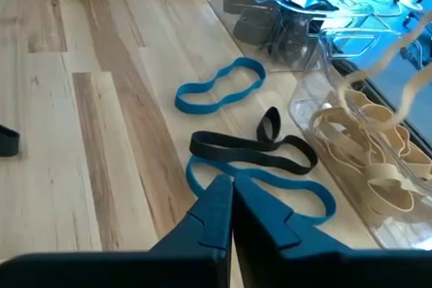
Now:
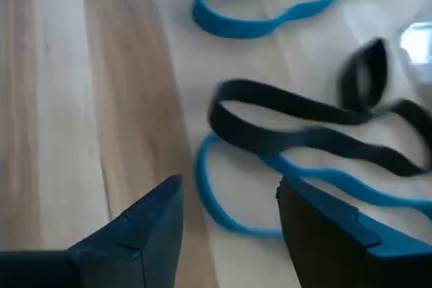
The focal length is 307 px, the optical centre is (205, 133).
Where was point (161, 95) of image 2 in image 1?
[164, 143]
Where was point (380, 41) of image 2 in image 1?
[273, 107]
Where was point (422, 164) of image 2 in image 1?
[304, 165]
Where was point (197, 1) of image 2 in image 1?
[177, 97]
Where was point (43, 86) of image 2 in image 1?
[106, 142]
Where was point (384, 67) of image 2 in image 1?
[279, 121]
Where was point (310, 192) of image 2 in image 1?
on the gripper
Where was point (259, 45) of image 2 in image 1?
[211, 116]
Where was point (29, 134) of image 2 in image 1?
[103, 164]
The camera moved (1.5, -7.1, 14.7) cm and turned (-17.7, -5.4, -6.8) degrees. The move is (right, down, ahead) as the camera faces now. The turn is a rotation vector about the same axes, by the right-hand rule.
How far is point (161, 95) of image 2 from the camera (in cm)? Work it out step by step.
Match in image 1: (164, 143)
Lens distortion: small
Without the rotation = (164, 143) rotated by (17.7, 5.4, 6.8) degrees = (197, 43)
Disparity in y = 43 - 95 = -52 px
Pixels from centre = 43 - 133 = -90 px
Depth = (focal length · move down - pixels from centre · move ahead) / disparity = (307 · (-7.1) - (-90) · 14.7) / (-52) = (-2179.7 - (-1323)) / (-52) = -856.7 / (-52) = 16.5 cm
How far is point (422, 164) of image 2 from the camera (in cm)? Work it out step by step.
Match in image 1: (304, 165)
Lens distortion: small
Without the rotation = (304, 165) rotated by (17.7, 5.4, 6.8) degrees = (339, 83)
Disparity in x = 339 - 422 = -83 px
Pixels from centre = 339 - 205 = 134 px
Depth = (focal length · move right - pixels from centre · move ahead) / disparity = (307 · 1.5 - 134 · 14.7) / (-83) = (460.5 - 1969.8) / (-83) = -1509.3 / (-83) = 18.2 cm
